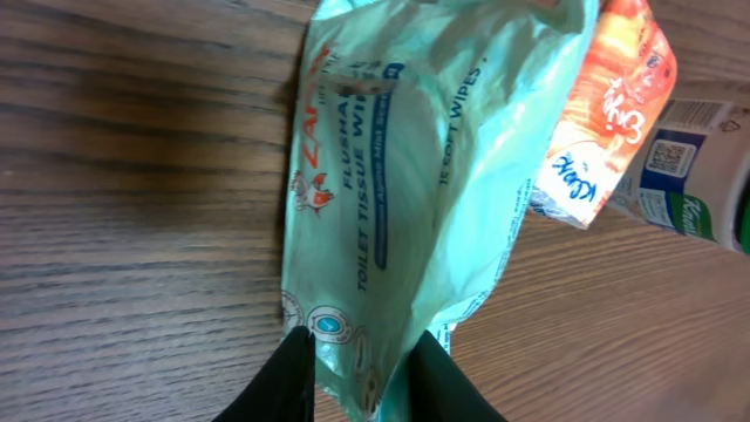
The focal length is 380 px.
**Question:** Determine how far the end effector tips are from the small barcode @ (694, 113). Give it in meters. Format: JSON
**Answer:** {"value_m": 0.161}

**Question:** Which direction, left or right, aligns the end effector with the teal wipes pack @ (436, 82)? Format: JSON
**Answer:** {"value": "right"}

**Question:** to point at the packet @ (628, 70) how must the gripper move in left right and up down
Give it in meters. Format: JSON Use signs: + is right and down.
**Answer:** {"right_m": 0.092, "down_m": -0.060}

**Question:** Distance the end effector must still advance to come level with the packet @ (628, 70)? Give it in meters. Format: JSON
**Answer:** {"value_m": 0.073}

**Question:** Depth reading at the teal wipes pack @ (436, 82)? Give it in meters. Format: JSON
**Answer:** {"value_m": 0.081}

